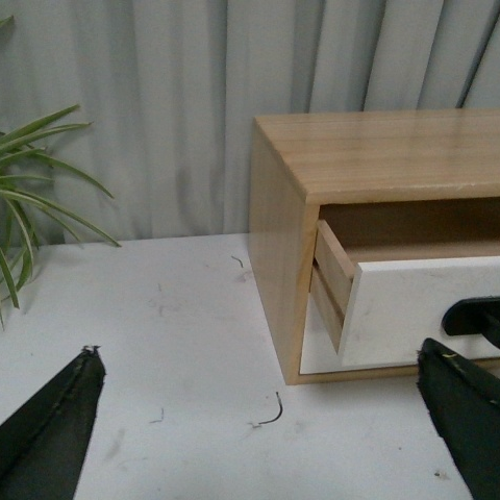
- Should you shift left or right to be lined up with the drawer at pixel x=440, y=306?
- right
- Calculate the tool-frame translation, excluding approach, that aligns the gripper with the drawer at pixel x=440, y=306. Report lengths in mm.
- right 136 millimetres; down 88 millimetres
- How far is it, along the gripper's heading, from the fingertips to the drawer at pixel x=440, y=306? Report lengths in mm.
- around 131 millimetres
